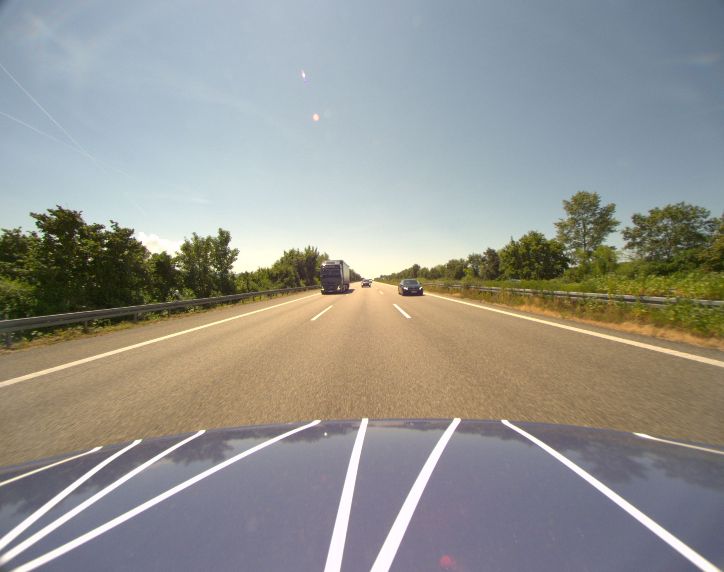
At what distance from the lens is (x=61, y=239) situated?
12.0 meters

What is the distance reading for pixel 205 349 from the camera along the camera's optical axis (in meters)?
7.10

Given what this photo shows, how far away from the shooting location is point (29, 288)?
399 inches

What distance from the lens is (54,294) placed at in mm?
11222

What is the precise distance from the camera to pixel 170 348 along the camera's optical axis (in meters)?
7.42

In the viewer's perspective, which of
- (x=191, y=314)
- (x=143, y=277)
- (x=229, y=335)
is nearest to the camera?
(x=229, y=335)

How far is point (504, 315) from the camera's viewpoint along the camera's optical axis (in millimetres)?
10990

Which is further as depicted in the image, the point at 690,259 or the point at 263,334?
the point at 690,259

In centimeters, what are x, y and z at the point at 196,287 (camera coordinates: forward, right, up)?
(2049, -1238, -12)

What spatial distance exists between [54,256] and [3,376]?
32.4 feet

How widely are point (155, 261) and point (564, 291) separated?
72.8 feet

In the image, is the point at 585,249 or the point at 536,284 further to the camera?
the point at 585,249

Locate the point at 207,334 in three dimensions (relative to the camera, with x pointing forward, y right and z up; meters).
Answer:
(9.17, -5.17, -1.63)

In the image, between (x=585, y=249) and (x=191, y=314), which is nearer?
(x=191, y=314)

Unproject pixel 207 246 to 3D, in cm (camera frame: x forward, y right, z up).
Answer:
(2180, -1234, 315)

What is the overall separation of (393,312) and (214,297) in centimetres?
1344

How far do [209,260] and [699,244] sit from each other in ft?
153

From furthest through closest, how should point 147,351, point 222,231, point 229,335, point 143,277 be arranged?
point 222,231
point 143,277
point 229,335
point 147,351

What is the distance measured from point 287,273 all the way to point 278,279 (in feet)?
9.81

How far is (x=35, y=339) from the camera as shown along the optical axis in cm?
1004

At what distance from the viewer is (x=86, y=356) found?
6.89 metres

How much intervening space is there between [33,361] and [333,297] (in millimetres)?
20273

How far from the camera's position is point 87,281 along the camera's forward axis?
12.9m
